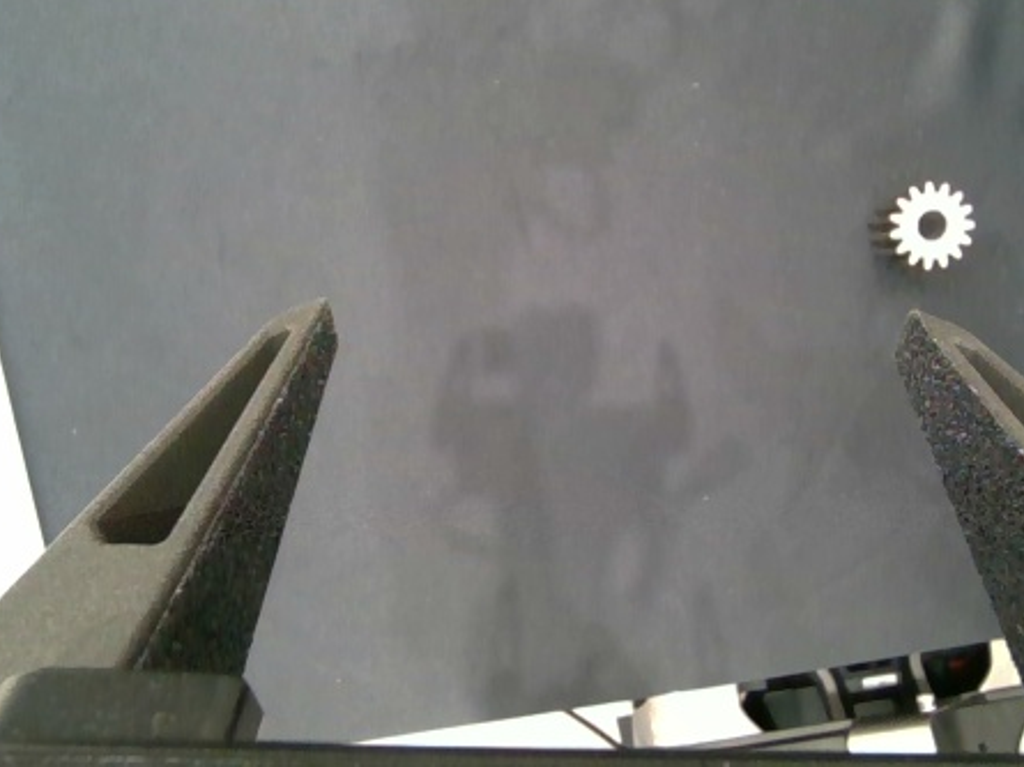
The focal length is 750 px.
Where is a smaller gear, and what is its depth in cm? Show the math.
Position in the image: (930, 222)
Opposite edges: (909, 263), (951, 192)
Span in the image = √((951 - 909)² + (263 - 192)²) = 82 px
Real span ≈ 4.0 cm
Depth = focal length · real span / span in the image = 750 · 4.0 / 82 = 36.6 cm
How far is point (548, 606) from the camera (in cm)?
40.6
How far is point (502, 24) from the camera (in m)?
0.380
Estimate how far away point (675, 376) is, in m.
0.396
